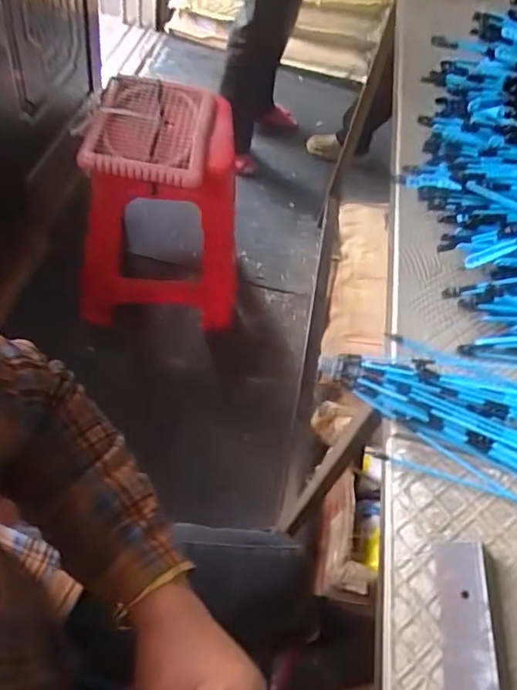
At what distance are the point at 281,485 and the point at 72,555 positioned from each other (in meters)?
0.928

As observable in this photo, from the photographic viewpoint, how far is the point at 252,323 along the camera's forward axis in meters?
1.520

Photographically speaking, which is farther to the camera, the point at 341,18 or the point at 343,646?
the point at 341,18

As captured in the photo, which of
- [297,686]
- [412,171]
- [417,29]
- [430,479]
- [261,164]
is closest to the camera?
[430,479]

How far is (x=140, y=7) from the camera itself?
90.55 inches

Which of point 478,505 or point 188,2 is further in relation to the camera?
point 188,2

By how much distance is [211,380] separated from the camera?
1.399m

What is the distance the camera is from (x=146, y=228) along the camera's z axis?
4.841ft

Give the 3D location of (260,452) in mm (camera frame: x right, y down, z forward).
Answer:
(5, 255, 1302)

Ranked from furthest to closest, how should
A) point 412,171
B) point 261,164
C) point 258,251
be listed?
1. point 261,164
2. point 258,251
3. point 412,171

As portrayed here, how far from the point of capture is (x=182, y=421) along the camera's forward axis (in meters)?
1.398

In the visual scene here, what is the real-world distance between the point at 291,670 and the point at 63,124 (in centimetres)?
137.1

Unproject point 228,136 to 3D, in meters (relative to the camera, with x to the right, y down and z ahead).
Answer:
(-0.069, -0.468, 1.234)

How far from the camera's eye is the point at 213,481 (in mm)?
1313

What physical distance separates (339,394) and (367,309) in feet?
0.725

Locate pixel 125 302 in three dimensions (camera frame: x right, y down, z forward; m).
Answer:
(-0.340, -0.110, 1.403)

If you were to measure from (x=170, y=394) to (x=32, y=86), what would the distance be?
848mm

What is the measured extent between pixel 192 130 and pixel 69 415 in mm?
891

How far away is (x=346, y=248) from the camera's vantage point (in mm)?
1542

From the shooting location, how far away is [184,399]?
4.620ft

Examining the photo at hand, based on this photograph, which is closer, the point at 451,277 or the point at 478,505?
the point at 478,505

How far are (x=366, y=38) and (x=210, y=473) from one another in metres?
1.786

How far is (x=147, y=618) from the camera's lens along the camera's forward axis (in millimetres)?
340
